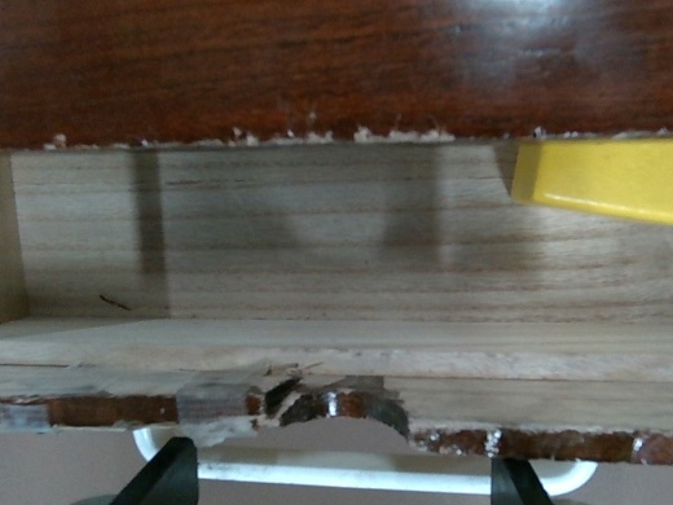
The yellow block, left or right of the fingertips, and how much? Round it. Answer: 4 in to the right.
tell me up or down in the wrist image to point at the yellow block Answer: Up.
